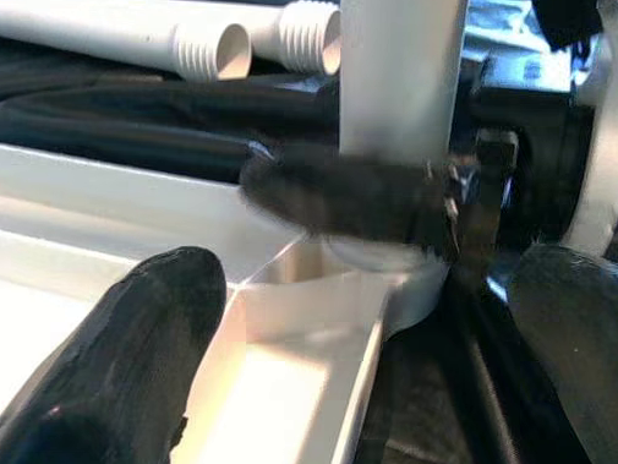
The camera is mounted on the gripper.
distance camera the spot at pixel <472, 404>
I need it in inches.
Around 6.9 in.
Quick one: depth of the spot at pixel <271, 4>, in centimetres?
Approximately 46.9 cm.
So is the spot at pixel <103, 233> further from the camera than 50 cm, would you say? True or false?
false
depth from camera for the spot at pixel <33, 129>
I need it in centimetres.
The depth is 29.9 cm.
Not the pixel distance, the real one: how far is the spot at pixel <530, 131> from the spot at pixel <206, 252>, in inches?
The distance is about 3.9 in.
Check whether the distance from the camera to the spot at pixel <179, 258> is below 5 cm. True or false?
false
